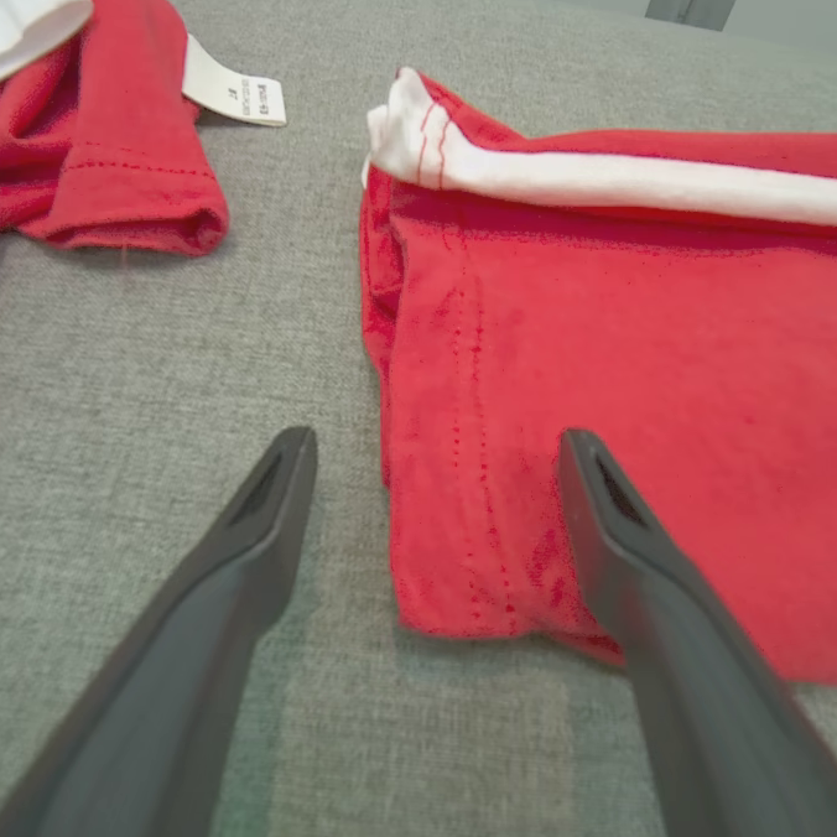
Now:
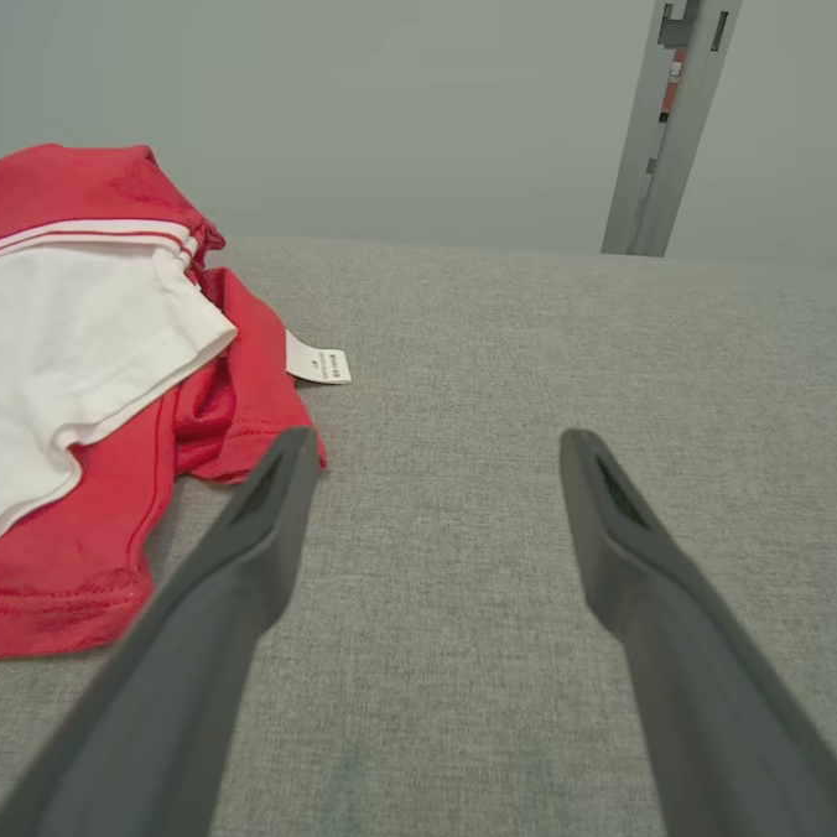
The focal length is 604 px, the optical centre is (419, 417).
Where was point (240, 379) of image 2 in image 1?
[91, 80]
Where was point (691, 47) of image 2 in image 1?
out of view
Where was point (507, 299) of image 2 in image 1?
[523, 45]
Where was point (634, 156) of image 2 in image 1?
out of view
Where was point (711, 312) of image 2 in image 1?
[796, 94]
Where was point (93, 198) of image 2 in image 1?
out of view
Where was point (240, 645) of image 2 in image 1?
on the gripper
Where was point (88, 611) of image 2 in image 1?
out of view
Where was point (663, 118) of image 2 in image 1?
out of view
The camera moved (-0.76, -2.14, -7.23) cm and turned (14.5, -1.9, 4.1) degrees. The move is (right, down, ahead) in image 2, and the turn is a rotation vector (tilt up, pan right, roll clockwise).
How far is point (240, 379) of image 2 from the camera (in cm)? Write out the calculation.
Match in image 1: (91, 80)
Lens distortion: too large to triangulate
Depth by eye ~ 22.4 cm
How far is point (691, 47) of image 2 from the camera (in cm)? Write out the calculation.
Match in image 1: out of view, so can't triangulate
Depth by eye ~ 58.3 cm
